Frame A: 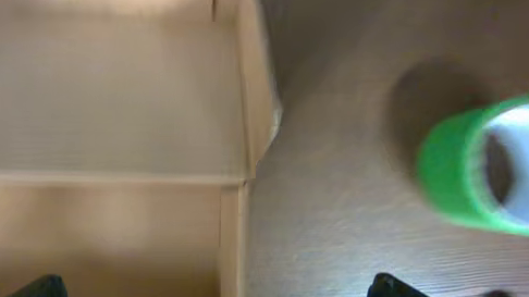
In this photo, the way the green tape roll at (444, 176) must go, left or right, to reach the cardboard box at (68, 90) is left.
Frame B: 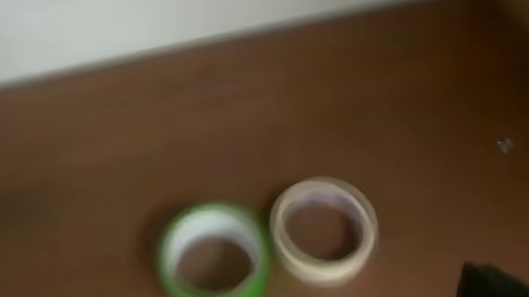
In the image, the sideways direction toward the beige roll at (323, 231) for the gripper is right.
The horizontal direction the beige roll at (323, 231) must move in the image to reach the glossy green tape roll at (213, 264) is left.
